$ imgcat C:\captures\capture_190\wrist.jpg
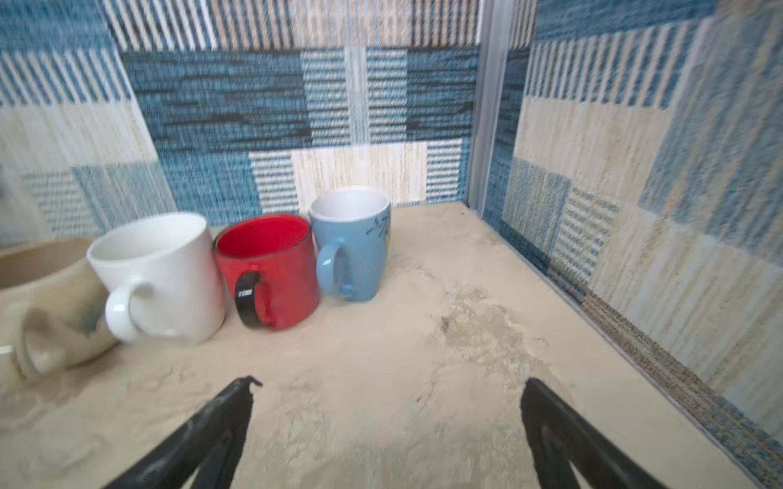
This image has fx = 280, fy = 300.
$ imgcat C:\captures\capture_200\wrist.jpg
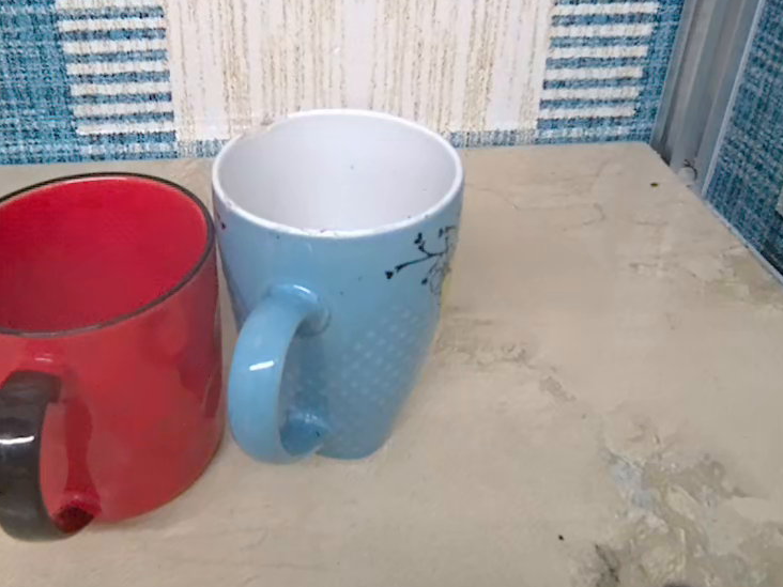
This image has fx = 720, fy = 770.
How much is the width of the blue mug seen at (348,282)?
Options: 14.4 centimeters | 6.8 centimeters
6.8 centimeters
